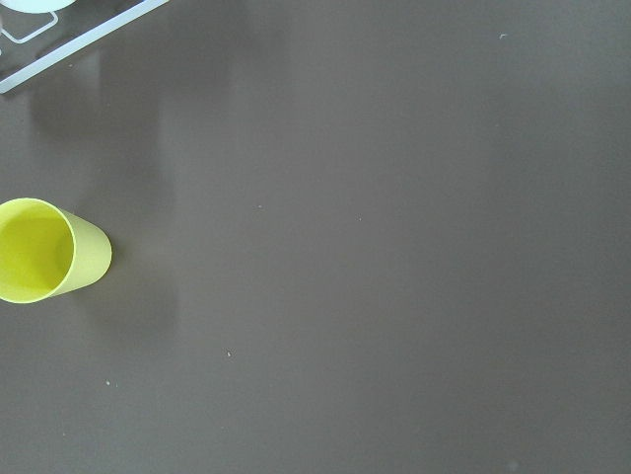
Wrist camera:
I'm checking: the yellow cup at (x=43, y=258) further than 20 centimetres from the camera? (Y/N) Y.
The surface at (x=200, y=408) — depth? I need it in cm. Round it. Roughly 39 centimetres from the viewpoint.
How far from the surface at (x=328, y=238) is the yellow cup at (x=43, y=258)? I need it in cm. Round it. I'd say 24 centimetres.
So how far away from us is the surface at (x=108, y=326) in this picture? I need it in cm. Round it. That's 40 centimetres.
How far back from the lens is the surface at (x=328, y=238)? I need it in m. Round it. Somewhere near 0.40 metres.
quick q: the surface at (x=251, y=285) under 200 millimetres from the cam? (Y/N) N.
